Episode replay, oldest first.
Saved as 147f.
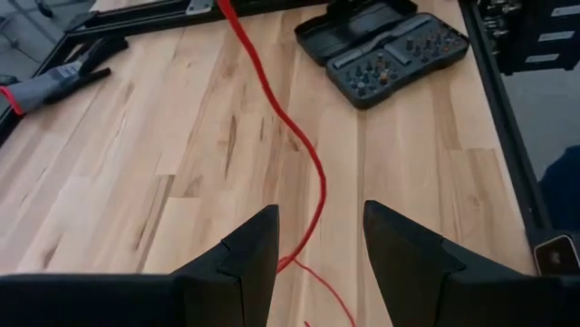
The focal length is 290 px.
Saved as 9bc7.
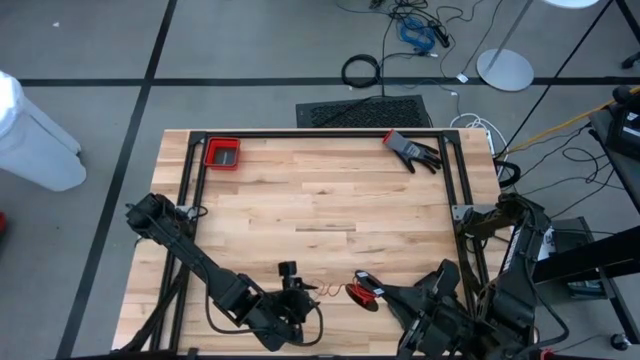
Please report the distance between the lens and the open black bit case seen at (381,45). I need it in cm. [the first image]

37.5

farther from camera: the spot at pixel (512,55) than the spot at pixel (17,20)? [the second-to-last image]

No.

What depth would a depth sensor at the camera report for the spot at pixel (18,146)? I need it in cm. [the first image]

47.8

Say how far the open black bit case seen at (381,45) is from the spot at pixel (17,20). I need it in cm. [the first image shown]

382.4

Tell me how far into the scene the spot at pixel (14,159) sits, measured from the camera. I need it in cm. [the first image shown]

46.4

